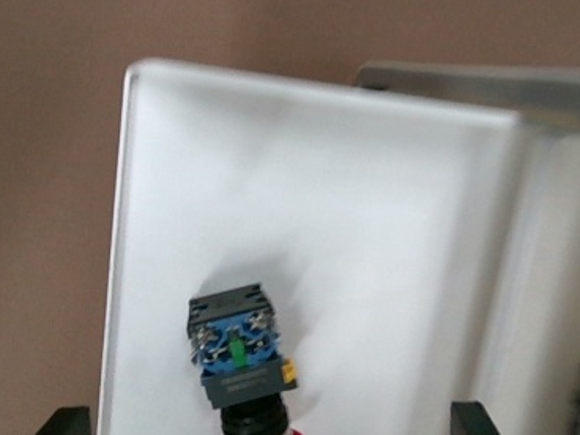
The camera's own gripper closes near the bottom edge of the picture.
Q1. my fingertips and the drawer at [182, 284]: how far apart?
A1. The gap is 10.3 cm.

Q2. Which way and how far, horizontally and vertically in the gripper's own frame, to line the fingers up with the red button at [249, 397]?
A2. Go 1.3 cm left and 3.0 cm down.

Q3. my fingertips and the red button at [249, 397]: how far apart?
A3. The gap is 8.0 cm.

